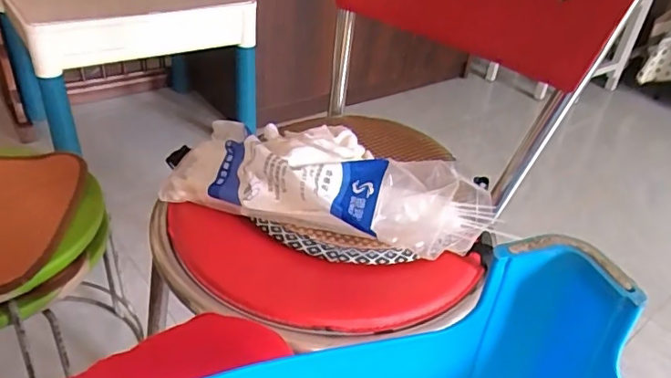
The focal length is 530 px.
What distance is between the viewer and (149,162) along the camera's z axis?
152.8cm

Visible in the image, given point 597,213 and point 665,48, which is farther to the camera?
point 665,48

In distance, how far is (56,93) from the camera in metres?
1.287

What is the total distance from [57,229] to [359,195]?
1.295 feet

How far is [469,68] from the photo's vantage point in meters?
2.172

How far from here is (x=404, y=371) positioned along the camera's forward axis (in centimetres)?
26.4

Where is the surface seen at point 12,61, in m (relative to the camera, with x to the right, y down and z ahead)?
(-0.815, -0.321, 1.329)

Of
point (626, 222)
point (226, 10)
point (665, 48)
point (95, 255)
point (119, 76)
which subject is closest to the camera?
point (95, 255)

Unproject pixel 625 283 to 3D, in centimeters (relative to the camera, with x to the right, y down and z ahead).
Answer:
(12.3, 4.0, 22.4)

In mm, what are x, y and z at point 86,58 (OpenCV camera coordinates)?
(-507, -264, 1071)

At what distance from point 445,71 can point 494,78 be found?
236 mm

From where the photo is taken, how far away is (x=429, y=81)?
6.594ft

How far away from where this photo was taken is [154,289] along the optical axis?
2.257ft

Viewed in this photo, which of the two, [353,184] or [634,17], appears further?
[634,17]

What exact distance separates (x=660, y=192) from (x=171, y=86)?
1528 mm

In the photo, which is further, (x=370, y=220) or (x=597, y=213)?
(x=597, y=213)

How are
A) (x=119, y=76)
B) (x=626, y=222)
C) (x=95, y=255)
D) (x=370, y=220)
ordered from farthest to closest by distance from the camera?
(x=119, y=76) > (x=626, y=222) > (x=95, y=255) > (x=370, y=220)

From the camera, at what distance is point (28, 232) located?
0.649 metres

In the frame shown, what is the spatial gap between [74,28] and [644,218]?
1.463m

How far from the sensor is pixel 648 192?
1540 millimetres

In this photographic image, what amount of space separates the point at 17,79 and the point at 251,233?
1.083 metres

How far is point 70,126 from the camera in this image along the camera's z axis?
1.338 meters

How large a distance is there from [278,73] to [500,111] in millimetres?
955
